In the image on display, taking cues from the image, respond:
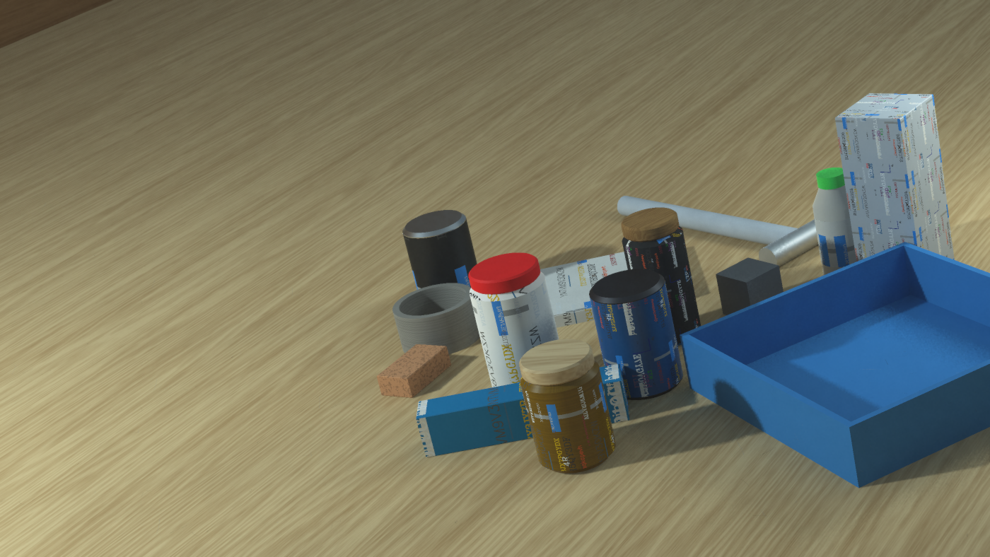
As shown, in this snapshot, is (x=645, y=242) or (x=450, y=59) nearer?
(x=645, y=242)

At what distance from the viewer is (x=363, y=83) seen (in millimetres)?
3037

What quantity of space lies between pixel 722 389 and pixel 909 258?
268 millimetres

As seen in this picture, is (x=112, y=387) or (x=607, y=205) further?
(x=607, y=205)

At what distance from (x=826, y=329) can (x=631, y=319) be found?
21.7 centimetres

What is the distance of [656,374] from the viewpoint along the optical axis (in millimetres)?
1635

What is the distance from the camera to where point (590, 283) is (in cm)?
191.0

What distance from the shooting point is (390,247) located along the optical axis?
220.6cm

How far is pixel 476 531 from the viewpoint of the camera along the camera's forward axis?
1.48 m

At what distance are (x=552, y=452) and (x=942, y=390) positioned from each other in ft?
1.14

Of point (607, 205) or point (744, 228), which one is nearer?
point (744, 228)

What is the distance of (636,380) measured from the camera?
1636 mm

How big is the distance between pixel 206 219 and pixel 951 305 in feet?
3.95

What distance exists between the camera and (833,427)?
55.76 inches

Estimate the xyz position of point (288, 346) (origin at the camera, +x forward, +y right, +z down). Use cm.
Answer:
(197.2, -23.9, 7.8)

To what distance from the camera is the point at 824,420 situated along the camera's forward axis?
4.676 ft

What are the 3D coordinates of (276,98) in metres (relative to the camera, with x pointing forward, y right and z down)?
(3.072, -0.395, -0.325)

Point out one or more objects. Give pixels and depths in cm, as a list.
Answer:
- box (894,174): 169.2 cm
- bin (857,362): 161.6 cm
